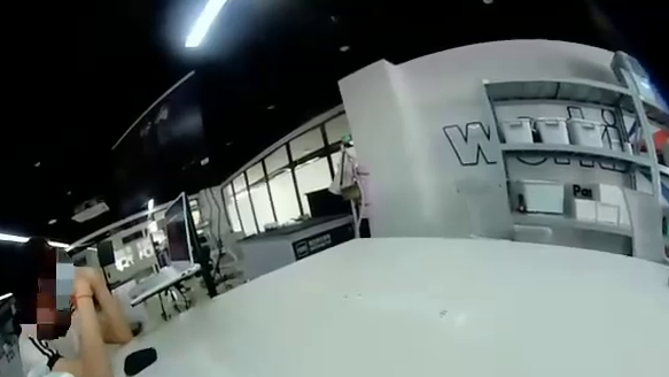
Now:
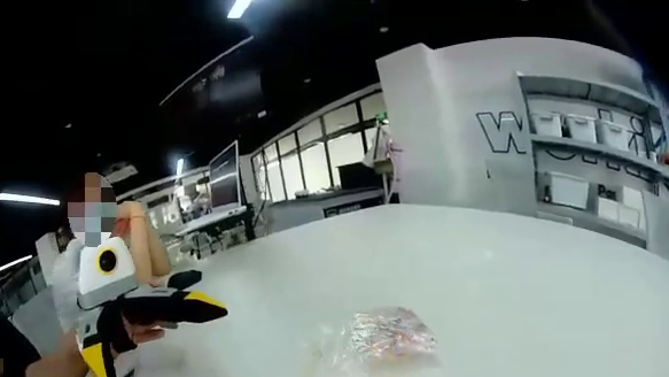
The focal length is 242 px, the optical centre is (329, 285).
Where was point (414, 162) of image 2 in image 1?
[382, 185]
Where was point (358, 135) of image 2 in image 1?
[325, 159]
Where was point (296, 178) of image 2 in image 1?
[265, 209]
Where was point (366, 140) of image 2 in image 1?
[332, 165]
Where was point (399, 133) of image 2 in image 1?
[364, 156]
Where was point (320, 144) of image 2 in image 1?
[288, 171]
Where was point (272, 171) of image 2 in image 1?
[242, 202]
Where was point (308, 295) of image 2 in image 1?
out of view
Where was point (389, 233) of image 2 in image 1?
[352, 289]
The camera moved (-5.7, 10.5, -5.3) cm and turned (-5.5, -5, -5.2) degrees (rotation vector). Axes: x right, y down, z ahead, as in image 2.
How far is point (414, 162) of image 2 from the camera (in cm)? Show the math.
In image 1: (382, 185)
Lens distortion: too large to triangulate
Depth by eye ~ 239.8 cm
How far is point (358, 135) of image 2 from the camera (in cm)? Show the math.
In image 1: (325, 159)
Lens distortion: too large to triangulate
Depth by eye ~ 349.0 cm
